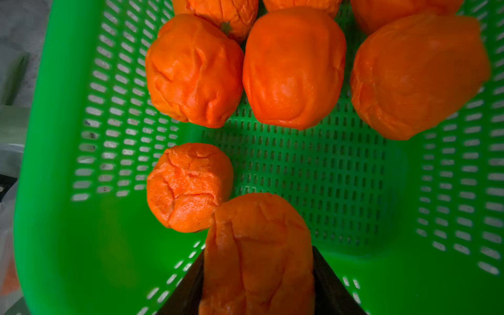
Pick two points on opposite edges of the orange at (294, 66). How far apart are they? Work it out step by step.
Actual span ≈ 6.4 cm
Edges: (244, 60), (343, 73)
Apparent span = √((343 - 244)² + (73 - 60)²) = 100 px
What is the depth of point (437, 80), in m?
0.091
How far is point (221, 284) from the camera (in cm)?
6.4
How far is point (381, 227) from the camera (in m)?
0.145
